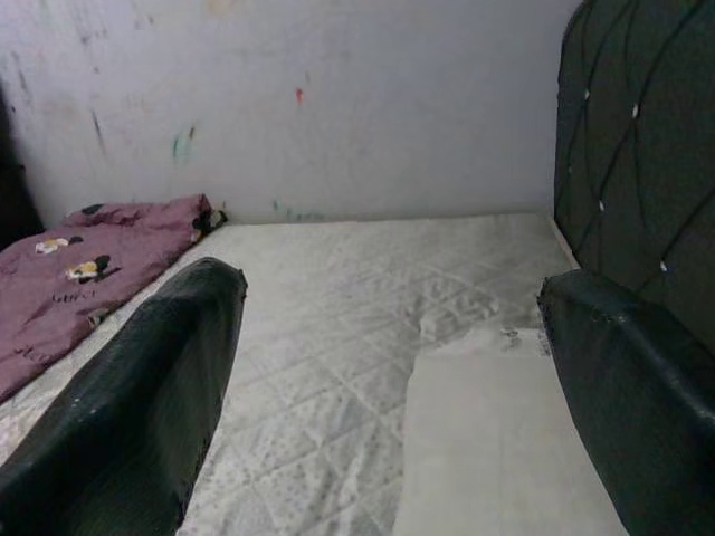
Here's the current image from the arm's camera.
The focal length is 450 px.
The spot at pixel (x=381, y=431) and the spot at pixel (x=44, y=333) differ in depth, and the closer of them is the spot at pixel (x=381, y=431).
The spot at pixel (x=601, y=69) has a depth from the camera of 31.3 in.
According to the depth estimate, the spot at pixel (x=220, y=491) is 22.8 in from the camera.
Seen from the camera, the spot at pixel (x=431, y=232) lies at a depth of 49.2 in.
